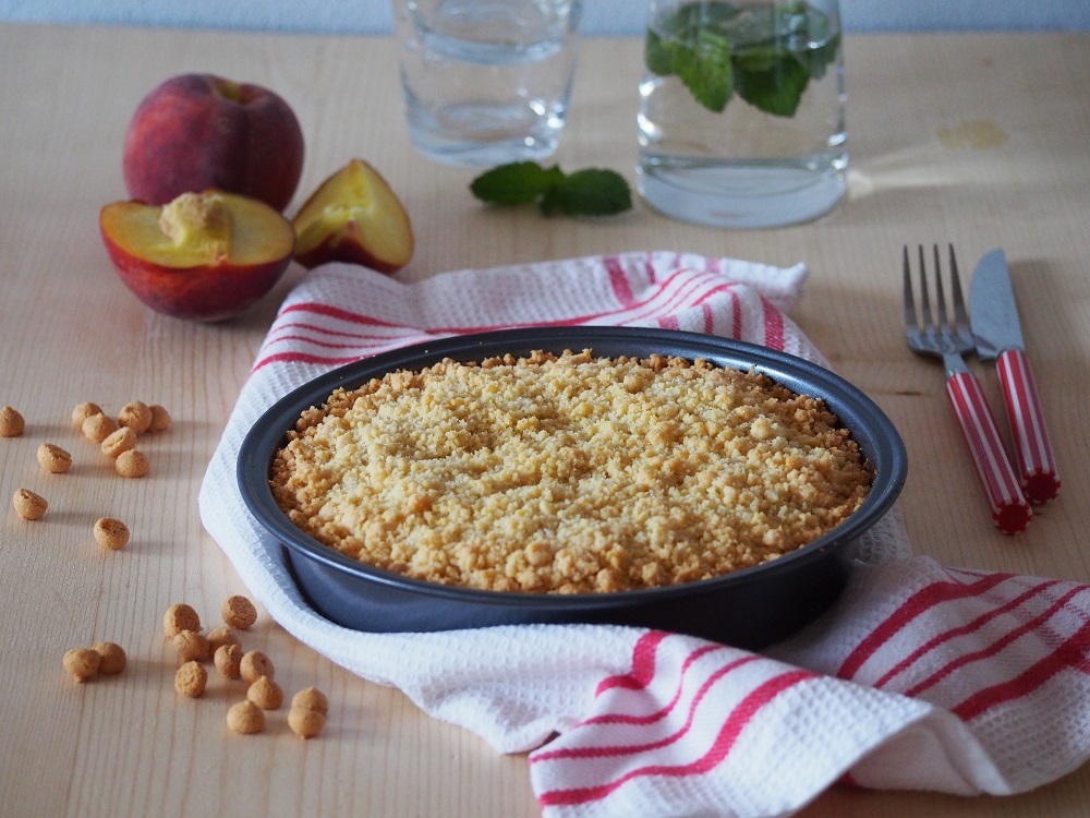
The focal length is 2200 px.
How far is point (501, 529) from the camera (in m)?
0.78
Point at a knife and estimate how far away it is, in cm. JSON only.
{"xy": [1013, 372], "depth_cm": 93.9}
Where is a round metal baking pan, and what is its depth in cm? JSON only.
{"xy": [674, 605], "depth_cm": 74.7}
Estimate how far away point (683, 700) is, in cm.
74.1
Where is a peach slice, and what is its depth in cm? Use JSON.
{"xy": [197, 252], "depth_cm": 99.3}
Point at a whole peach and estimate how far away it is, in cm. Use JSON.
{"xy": [212, 142], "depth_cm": 105.2}
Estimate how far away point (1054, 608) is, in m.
0.79
